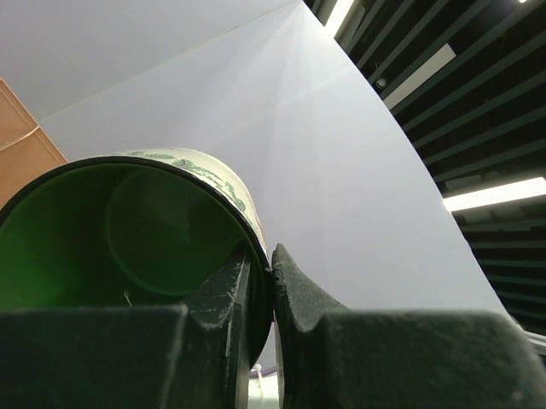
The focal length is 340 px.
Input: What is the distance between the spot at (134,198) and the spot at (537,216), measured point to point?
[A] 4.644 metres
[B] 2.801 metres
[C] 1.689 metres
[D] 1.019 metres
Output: B
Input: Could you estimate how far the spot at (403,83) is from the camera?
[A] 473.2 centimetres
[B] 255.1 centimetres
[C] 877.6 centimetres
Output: B
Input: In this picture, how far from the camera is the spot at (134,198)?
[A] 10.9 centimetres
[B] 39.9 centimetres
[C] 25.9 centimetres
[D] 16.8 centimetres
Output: D
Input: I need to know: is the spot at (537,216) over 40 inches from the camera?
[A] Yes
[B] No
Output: A
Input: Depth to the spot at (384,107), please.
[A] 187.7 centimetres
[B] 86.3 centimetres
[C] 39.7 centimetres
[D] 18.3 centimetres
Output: B
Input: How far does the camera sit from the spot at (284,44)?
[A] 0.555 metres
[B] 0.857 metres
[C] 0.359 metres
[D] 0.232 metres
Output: B
